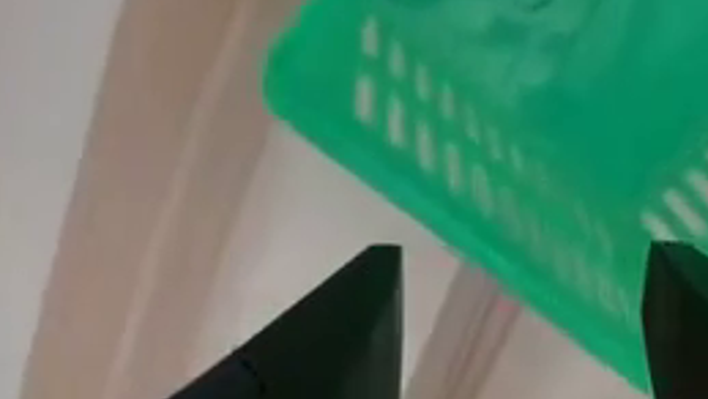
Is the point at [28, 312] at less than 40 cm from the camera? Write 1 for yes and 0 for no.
1

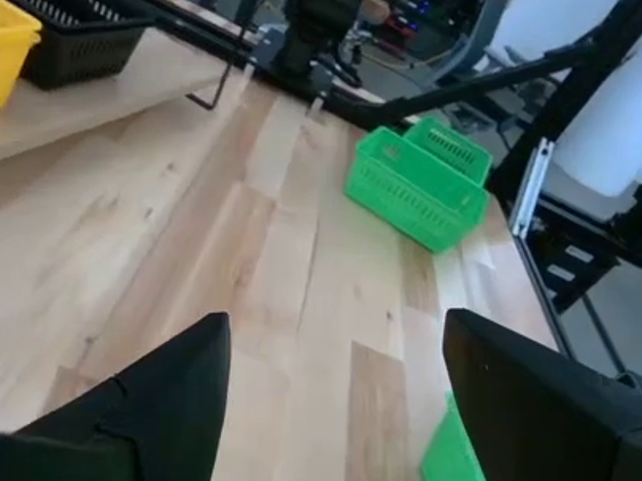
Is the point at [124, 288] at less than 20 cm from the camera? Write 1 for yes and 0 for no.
0

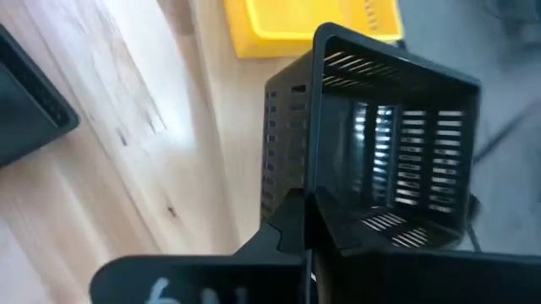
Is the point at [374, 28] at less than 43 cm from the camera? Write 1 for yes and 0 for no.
1

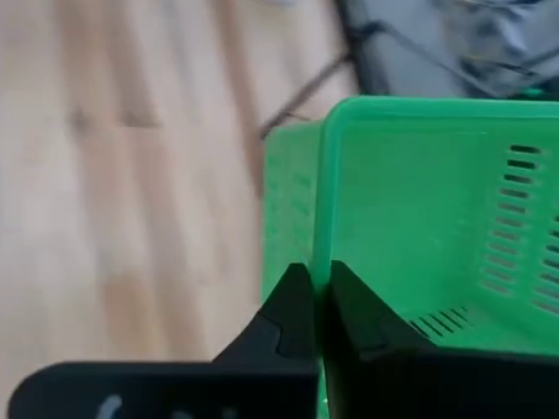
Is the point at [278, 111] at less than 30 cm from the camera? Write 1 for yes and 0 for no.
0

